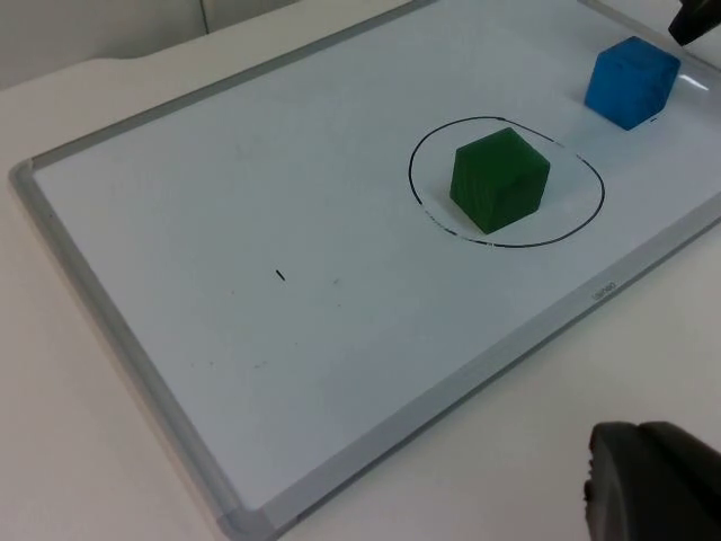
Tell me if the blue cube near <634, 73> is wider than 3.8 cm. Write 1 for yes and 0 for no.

1

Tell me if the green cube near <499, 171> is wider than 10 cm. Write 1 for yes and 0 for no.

0

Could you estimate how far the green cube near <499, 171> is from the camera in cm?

48.9 cm.

